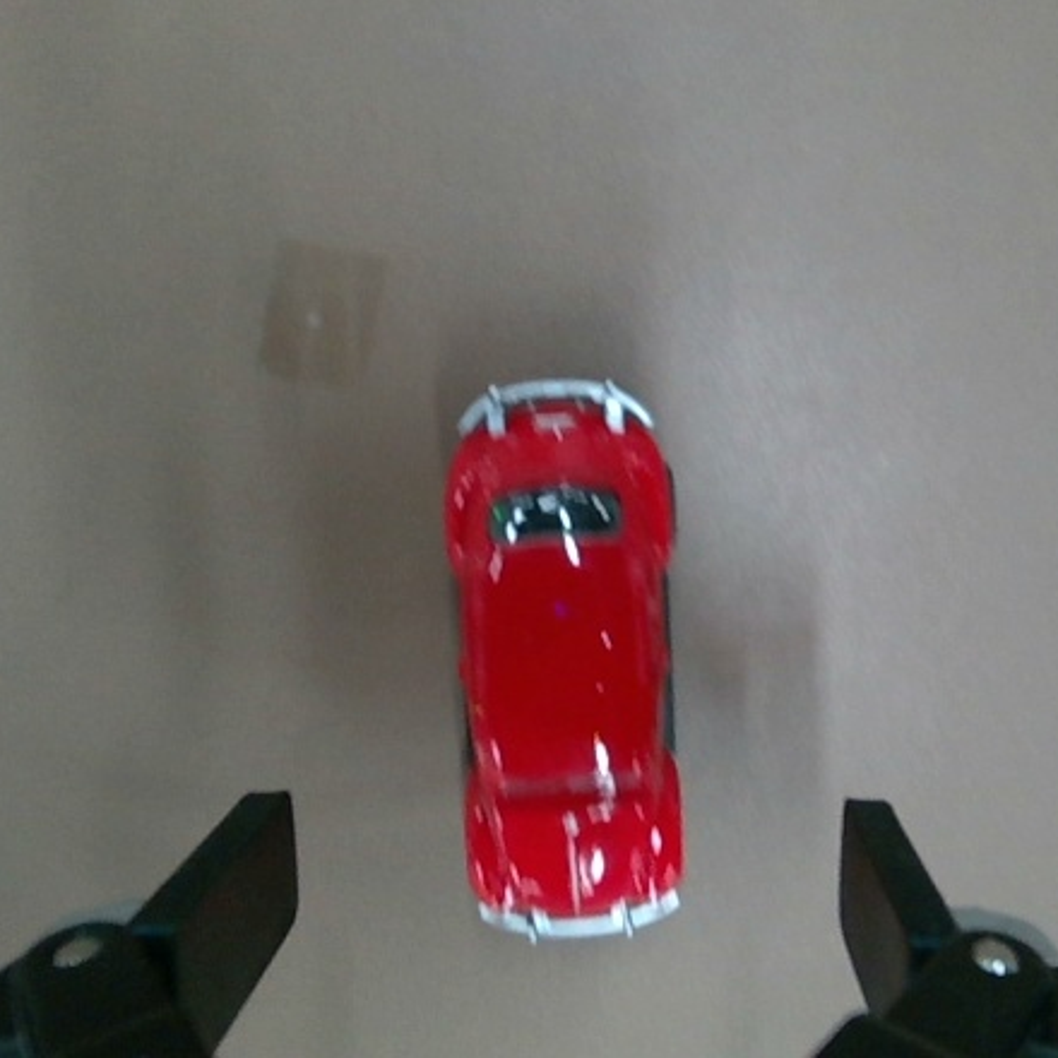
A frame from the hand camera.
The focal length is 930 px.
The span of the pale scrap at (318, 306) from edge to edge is 2.3 cm.
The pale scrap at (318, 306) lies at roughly 19.5 cm from the camera.
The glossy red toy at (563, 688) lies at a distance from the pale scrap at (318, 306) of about 9.5 cm.
